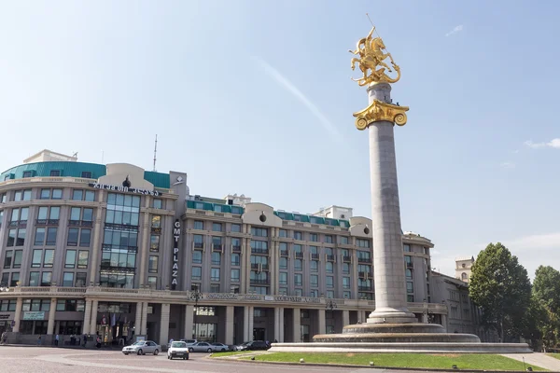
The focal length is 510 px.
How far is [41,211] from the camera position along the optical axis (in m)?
78.6

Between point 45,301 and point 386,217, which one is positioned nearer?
point 386,217

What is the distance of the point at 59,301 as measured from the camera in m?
74.1

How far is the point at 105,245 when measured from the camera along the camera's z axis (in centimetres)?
7925

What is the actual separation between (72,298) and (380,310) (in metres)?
50.0

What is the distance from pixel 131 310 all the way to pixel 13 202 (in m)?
24.8

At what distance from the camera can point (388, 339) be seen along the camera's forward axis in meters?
39.1

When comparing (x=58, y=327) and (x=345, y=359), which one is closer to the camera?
(x=345, y=359)

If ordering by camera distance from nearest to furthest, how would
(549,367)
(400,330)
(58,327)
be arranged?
1. (549,367)
2. (400,330)
3. (58,327)

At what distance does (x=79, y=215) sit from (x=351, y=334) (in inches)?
2093

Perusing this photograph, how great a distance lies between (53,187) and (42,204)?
120 inches

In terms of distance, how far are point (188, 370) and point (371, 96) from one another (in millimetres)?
31017

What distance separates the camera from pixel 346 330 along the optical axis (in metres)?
44.4

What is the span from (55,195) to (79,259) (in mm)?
10881

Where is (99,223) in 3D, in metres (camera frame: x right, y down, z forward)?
(-27.96, 5.71, 78.94)

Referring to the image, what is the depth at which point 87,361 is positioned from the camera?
37562 mm

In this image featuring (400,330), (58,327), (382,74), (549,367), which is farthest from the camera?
(58,327)

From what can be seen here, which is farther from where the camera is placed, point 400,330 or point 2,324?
point 2,324

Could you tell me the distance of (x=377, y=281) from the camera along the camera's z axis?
1738 inches

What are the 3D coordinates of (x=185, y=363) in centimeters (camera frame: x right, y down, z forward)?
(-714, 1332, 3841)

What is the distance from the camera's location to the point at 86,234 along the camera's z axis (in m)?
78.9

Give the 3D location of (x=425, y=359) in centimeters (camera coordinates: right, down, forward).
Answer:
(952, 1136, 3344)

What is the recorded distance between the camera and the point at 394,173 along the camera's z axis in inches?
1809
